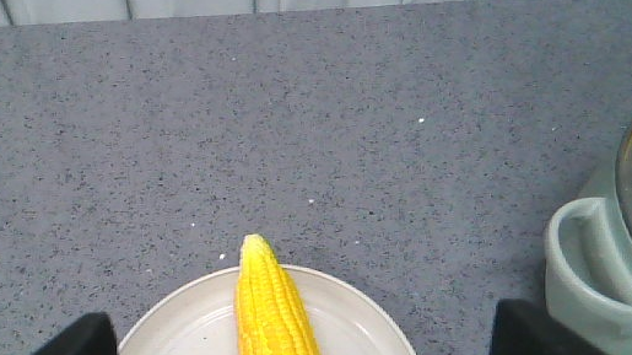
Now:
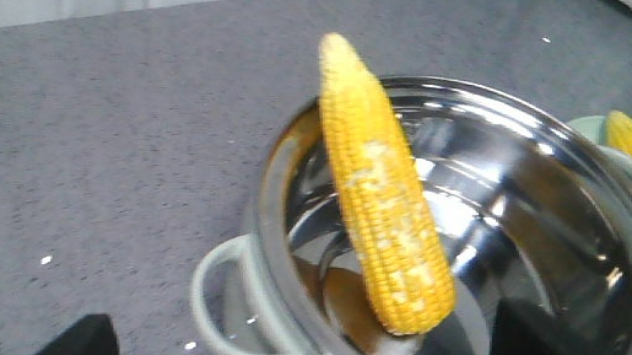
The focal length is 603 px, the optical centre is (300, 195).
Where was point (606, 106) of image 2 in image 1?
out of view
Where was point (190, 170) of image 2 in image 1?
[512, 147]
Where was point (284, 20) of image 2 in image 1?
[618, 18]
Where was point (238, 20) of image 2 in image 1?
[570, 14]
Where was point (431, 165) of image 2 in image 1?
out of view
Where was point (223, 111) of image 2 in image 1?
[548, 98]
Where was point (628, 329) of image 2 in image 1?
out of view
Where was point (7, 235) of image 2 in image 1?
[353, 175]
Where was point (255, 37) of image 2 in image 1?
[587, 32]
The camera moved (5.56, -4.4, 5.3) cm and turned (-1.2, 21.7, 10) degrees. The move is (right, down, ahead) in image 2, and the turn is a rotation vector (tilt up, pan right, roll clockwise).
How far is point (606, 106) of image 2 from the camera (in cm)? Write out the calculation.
In image 1: out of view, so can't triangulate
Estimated depth: about 64.7 cm
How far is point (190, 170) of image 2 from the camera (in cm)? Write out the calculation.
In image 1: (512, 147)
Lens distortion: small
Without the rotation = (512, 147) rotated by (1.2, -21.7, -10) degrees = (265, 122)
Parallax in x = 265 - 190 = 75 px
Pixels from centre = 265 - 300 = -35 px
Depth = (focal length * move right - pixels from centre * move ahead) / parallax = (603 * 5.56 - (-35) * 5.3) / 75 = (3352.68 - (-185.5)) / 75 = 3538.18 / 75 = 47.2 cm
